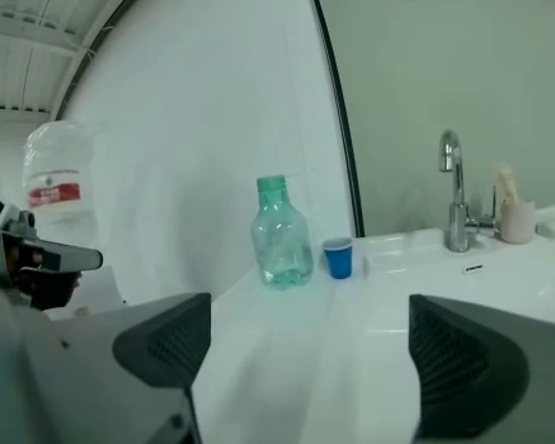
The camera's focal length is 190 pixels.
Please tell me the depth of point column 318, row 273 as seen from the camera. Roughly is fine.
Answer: Its depth is about 17 inches.
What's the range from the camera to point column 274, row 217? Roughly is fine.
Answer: Depth: 15 inches.
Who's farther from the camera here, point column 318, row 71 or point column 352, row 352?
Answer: Point column 318, row 71 lies farther out.
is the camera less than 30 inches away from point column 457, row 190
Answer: Yes
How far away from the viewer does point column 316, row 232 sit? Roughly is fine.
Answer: The camera is 20 inches from point column 316, row 232.
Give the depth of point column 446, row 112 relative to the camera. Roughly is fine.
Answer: It's roughly 16 inches from the lens.
